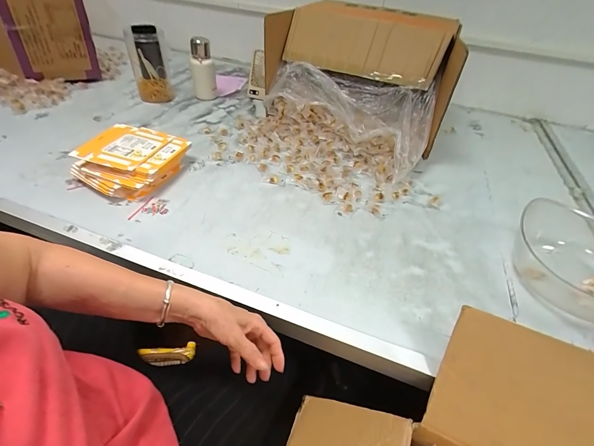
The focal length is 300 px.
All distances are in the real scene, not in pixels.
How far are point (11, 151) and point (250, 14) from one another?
88.7cm

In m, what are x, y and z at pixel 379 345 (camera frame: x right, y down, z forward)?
(0.118, 0.176, 0.425)

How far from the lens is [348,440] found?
415mm

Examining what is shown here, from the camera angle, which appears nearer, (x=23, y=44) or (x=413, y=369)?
(x=413, y=369)

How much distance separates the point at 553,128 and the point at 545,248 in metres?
0.768

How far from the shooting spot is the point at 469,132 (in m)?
1.005

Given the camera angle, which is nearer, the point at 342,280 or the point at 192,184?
the point at 342,280

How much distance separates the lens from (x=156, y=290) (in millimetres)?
371

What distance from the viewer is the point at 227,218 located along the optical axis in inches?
23.66

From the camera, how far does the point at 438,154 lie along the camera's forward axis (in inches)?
33.54

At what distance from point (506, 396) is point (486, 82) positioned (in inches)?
43.29

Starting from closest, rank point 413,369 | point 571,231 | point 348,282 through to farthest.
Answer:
point 413,369
point 348,282
point 571,231

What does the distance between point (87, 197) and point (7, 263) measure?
35.2 cm

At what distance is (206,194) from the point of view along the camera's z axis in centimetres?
65.4

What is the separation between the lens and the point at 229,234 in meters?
0.567

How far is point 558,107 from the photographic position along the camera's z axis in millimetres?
1122

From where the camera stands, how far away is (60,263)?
0.337 m

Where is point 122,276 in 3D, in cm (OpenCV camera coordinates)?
(-21.6, 6.6, 36.6)

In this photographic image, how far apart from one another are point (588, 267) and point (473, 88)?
2.646 feet

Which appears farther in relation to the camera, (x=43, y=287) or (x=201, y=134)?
(x=201, y=134)

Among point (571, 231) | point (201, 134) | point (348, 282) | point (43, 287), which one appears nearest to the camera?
point (43, 287)

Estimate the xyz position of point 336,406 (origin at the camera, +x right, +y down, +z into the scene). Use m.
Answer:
(0.061, 0.285, 0.460)

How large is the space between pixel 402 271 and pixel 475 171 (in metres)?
0.459
